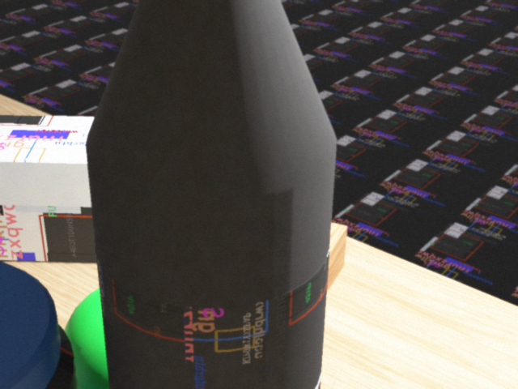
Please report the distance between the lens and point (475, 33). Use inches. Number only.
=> 107.3
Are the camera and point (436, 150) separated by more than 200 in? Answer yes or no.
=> No
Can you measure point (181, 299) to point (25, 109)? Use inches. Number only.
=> 20.4
